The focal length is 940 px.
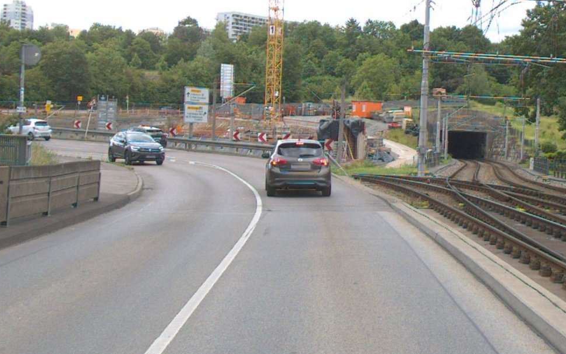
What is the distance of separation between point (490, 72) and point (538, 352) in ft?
145

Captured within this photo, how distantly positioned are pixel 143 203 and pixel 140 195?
11.7 feet

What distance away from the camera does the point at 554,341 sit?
7.24 metres

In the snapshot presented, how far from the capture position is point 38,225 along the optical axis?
1457cm

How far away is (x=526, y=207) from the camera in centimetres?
2326

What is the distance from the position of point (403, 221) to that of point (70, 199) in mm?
6264

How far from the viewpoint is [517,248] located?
13.6m

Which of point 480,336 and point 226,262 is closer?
point 480,336

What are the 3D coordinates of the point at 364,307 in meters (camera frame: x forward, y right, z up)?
(8.78, 0.77, -1.15)

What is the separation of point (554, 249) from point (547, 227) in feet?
13.0

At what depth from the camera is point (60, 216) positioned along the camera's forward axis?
16.4 m

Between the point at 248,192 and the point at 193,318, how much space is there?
762 inches

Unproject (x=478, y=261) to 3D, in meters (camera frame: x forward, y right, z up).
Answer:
(11.31, 2.37, -0.98)

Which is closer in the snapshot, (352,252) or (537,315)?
(537,315)

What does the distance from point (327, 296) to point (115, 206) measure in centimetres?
1181

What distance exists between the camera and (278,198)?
24747 millimetres

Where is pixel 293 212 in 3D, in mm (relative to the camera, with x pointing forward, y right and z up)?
(20504, 241, -729)

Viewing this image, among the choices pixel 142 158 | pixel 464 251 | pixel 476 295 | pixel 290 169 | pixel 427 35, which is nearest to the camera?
pixel 476 295

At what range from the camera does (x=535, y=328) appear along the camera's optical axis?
7852mm

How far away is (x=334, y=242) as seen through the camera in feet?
47.2

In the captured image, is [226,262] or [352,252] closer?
[226,262]

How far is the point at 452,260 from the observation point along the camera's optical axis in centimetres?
1223

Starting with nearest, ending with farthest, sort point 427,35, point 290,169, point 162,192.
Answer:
point 290,169, point 162,192, point 427,35
